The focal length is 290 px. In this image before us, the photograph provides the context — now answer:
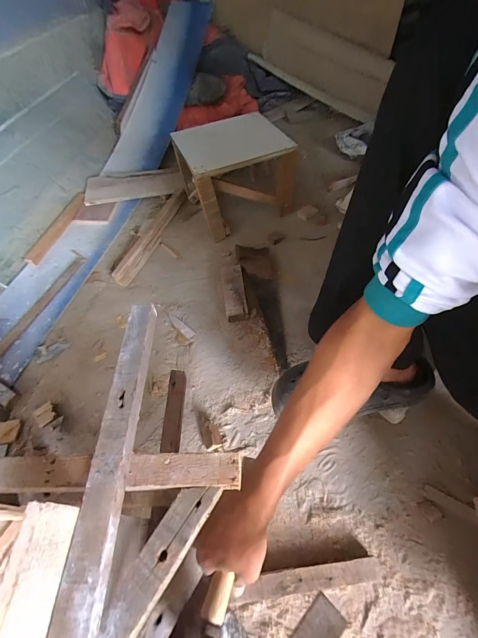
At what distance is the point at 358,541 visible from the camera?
46.6cm

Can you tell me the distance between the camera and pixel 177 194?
103.7cm

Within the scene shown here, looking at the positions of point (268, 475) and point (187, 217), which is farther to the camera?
point (187, 217)

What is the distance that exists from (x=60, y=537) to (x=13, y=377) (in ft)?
1.933

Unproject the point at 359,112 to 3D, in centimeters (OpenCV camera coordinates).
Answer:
(54.2, -92.8, 132.8)

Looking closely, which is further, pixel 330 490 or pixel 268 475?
pixel 330 490

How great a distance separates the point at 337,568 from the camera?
43.4 centimetres

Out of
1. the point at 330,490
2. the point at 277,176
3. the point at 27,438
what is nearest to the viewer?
the point at 330,490

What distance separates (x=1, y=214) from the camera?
2.870 feet

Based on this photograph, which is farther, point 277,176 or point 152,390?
point 277,176

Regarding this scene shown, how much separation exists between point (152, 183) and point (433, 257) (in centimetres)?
101.7

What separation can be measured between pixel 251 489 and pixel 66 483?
190 millimetres

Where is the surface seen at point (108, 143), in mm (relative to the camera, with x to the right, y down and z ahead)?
(-525, -704, 1185)

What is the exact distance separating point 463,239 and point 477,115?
78 millimetres

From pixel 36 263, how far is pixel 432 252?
1.003 m

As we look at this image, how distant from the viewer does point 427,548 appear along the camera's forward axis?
45.5 centimetres

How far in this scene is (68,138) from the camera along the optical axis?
1011mm

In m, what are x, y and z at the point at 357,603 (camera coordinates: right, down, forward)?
(0.171, 0.409, 0.425)

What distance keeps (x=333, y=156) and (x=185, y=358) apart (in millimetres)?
1000

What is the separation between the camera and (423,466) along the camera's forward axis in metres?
0.527

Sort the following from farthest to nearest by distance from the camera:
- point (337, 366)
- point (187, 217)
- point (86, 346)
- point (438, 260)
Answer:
point (187, 217)
point (86, 346)
point (337, 366)
point (438, 260)

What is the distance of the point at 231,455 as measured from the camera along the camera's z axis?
300 mm

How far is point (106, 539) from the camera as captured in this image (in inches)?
9.87
